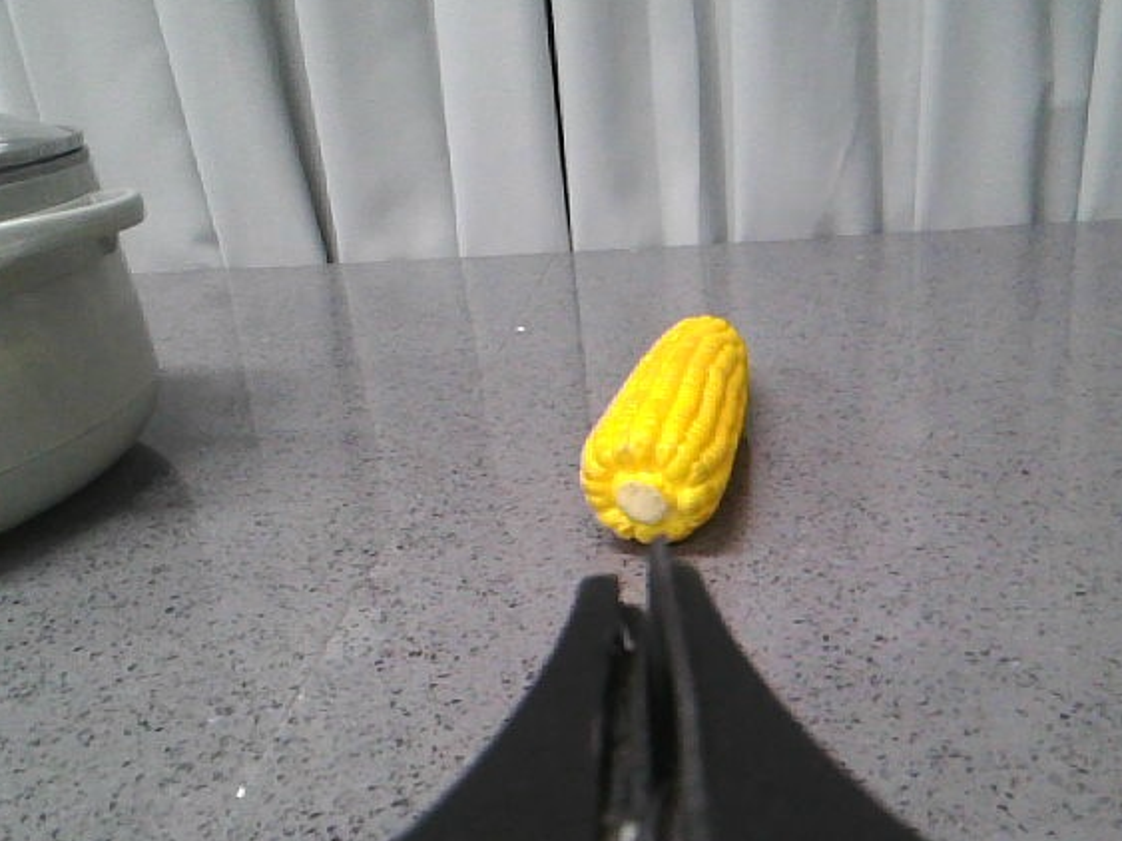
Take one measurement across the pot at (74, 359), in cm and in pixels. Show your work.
True size ≈ 14.6 cm
Edge pixels: (74, 130), (74, 489)
Size in pixels = 489 − 130 = 359 px
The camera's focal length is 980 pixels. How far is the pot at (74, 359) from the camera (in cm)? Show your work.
Depth = focal length × true size ÷ size in pixels = 980 × 14.6 ÷ 359 = 39.9 cm
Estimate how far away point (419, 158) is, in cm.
77.2
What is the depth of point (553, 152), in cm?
75.6
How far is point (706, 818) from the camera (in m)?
0.067
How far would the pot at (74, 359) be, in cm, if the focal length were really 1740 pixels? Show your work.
Depth = focal length × true size ÷ size in pixels = 1740 × 14.6 ÷ 359 = 70.8 cm
